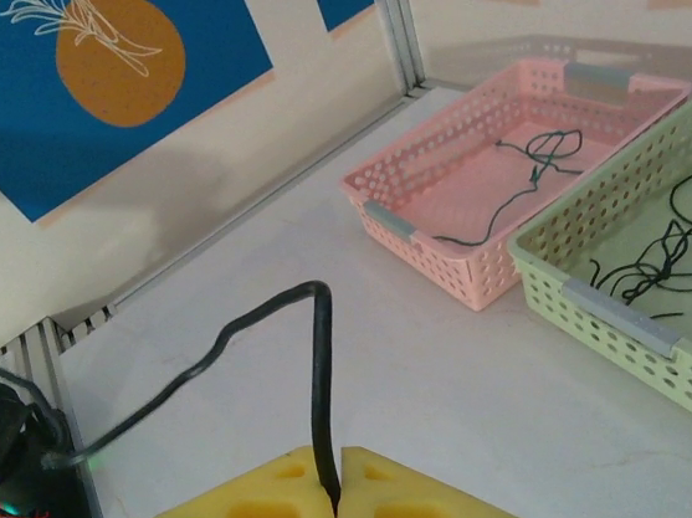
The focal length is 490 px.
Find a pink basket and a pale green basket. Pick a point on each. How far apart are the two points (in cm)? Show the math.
Pink basket: pixel (440, 183), depth ≈ 60.7 cm
Pale green basket: pixel (609, 216), depth ≈ 44.6 cm
Offset across the image ≈ 13.8 cm
Depth offset = 60.7 - 44.6 = 16.1 cm
Distance = sqrt(offset across the image^2 + depth offset^2) = sqrt(13.8^2 + 16.1^2) = 21.2 cm
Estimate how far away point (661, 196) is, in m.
0.469
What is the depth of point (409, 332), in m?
0.473
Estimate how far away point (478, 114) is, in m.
0.591
